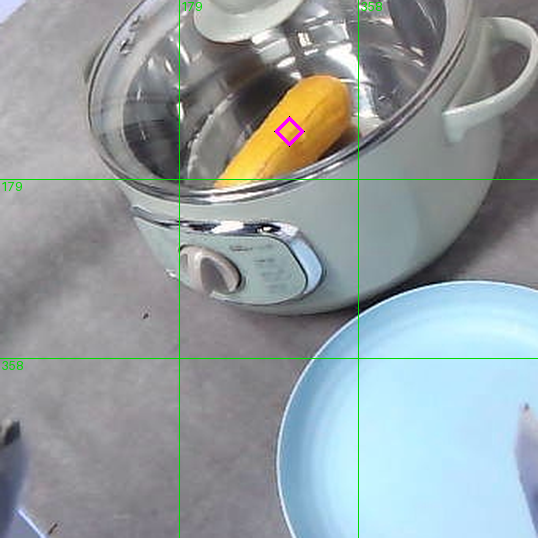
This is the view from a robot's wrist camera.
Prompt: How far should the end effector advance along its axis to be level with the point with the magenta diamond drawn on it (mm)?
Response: 346 millimetres

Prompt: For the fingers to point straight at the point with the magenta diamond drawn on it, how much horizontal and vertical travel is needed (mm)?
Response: 9 millimetres to the right, 11 millimetres up

